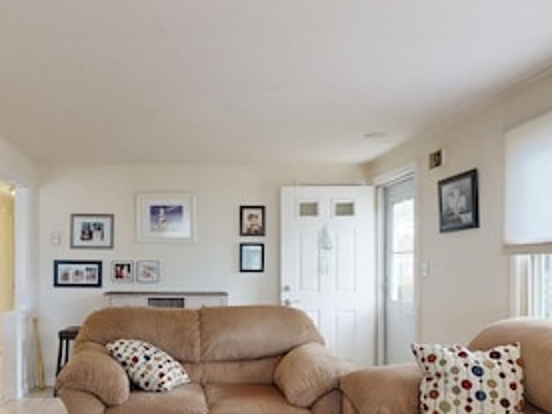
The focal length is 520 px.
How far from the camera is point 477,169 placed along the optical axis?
153 inches

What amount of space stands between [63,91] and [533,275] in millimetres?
2998

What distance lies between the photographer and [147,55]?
8.57 ft

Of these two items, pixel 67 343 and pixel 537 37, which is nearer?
pixel 537 37

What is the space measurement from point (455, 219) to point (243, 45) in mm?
2230

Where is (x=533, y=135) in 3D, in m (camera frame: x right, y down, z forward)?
(1.39, -0.38, 3.37)

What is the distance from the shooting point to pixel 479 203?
151 inches

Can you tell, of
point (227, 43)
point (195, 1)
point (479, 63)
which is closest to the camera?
point (195, 1)

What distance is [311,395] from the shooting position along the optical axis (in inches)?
108

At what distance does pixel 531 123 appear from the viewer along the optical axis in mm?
3375

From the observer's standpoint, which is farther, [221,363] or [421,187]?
[421,187]

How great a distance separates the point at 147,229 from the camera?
5.26 metres

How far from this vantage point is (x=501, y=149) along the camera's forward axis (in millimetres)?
3665

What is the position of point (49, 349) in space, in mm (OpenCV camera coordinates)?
(-2371, 1475, 4933)

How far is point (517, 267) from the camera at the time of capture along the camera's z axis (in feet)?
11.3

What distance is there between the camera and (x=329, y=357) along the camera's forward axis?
2.99 meters

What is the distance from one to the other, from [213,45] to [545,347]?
6.58 ft

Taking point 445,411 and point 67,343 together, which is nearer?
point 445,411

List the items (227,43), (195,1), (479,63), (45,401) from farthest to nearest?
(45,401) > (479,63) > (227,43) > (195,1)

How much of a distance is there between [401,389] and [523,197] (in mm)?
1482

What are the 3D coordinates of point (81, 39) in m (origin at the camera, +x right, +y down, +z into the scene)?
(-0.91, -0.77, 2.37)

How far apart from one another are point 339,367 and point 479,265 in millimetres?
1439

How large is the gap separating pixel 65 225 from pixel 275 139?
7.74ft
